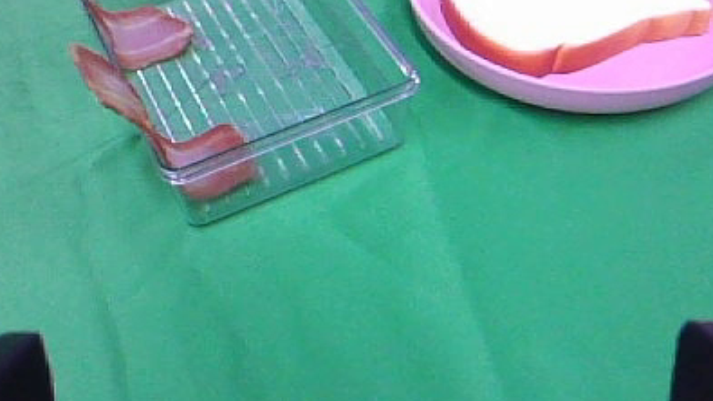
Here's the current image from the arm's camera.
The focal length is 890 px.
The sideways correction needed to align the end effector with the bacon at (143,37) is 12.2 cm left.
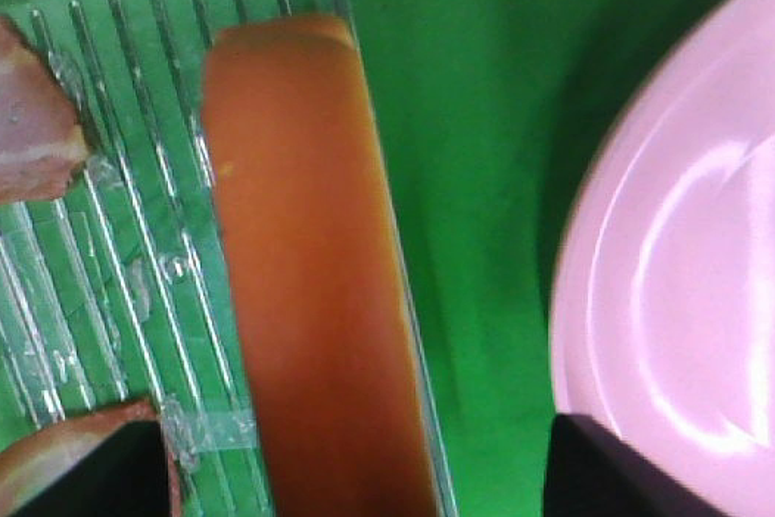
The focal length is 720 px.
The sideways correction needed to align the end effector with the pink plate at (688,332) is 9.9 cm right.
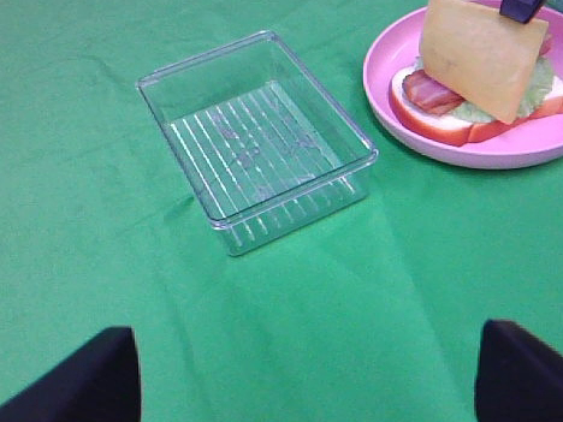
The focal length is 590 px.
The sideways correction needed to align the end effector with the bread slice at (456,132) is 12.6 cm right.
